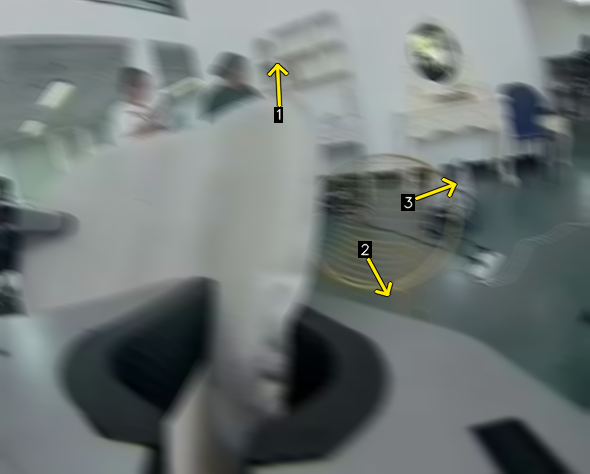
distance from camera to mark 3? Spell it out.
One hundred sixty-four centimetres.

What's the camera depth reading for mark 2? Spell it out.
One hundred thirty-nine centimetres.

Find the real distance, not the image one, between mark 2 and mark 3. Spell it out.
Ninety-three centimetres.

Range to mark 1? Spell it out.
Two hundred seventeen centimetres.

